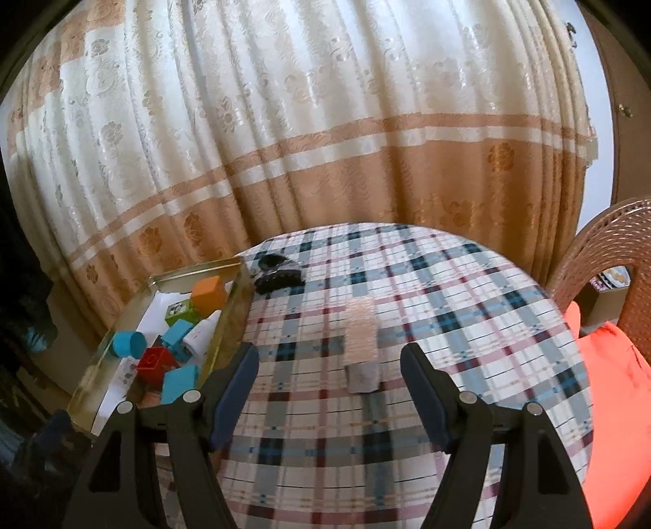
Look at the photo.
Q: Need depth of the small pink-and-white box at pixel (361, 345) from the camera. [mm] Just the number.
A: 181
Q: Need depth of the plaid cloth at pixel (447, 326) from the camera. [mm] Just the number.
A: 220
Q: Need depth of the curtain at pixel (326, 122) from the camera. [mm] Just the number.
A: 400
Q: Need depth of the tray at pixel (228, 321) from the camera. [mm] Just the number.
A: 247
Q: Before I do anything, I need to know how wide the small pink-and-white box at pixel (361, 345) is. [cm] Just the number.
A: 2.5
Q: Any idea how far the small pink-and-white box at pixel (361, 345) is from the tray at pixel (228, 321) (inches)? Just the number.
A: 5.7
